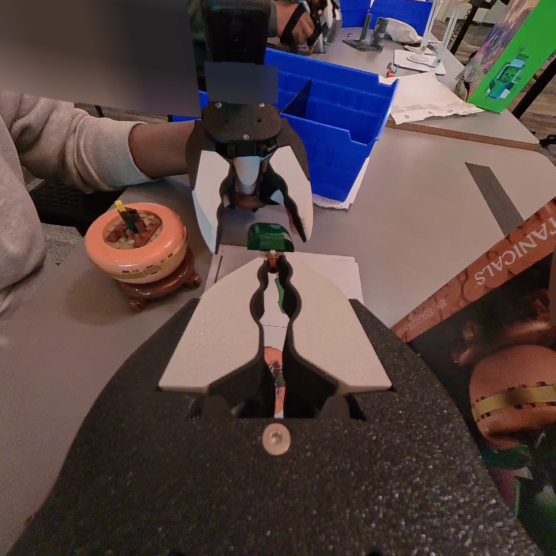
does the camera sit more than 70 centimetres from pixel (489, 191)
No.

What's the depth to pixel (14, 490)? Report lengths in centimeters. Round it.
The camera is 16 centimetres from pixel (14, 490).

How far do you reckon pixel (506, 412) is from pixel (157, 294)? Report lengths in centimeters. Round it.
Best guess: 26 centimetres.

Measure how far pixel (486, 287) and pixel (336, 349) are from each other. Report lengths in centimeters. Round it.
That's roughly 12 centimetres.

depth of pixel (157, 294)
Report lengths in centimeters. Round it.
22 centimetres or so.

